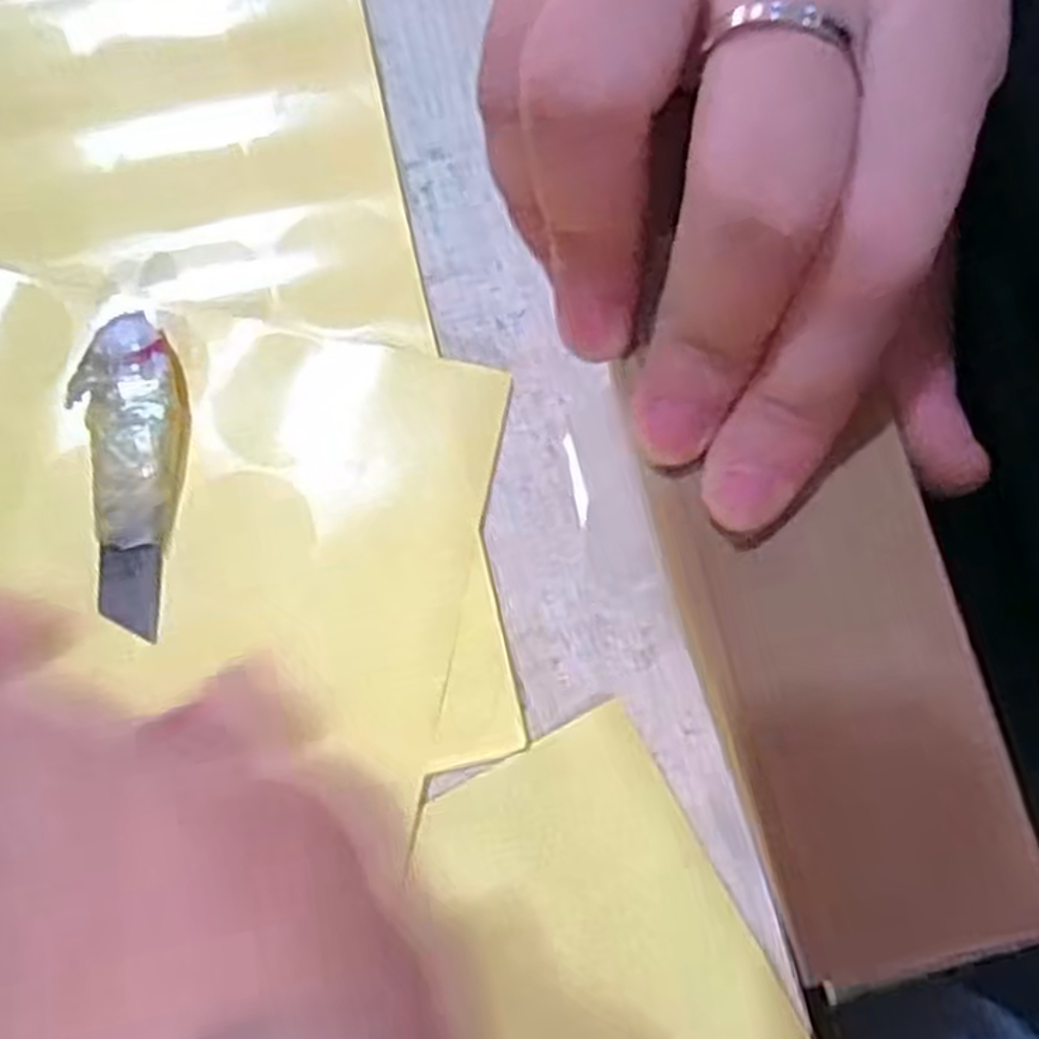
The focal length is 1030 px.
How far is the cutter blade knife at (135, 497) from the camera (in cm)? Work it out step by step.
Opposite edges: (106, 322), (156, 640)
Actual span parallel to the image plane: about 10.0 cm
Span in the image = sqrt((156 - 106)^2 + (640 - 322)^2) = 322 px
Distance = focal length * actual span / span in the image = 1030 * 10.0 / 322 = 32.0 cm
